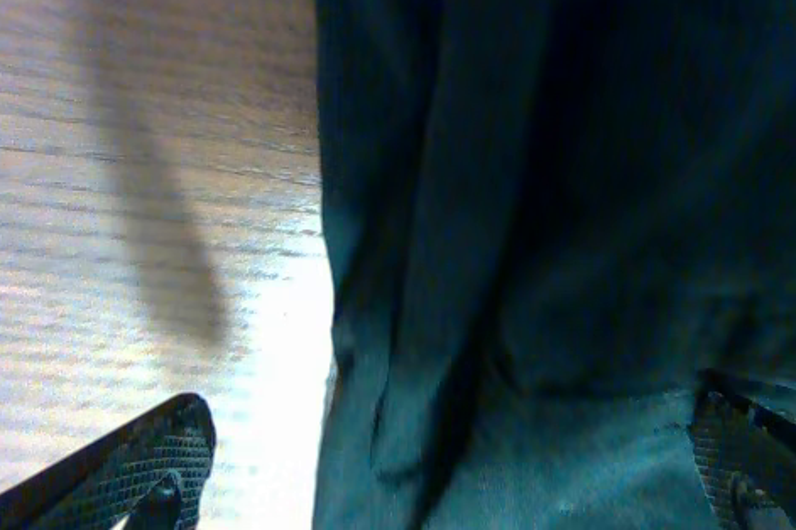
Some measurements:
How far are you from the garment at <656, 115>? Measure from the fingertips. Approximately 6.7 cm
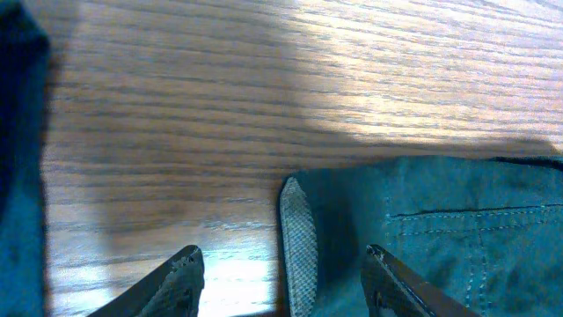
How far are you from the garment at <462, 215>? Measure from the fingertips. Approximately 9.0 cm
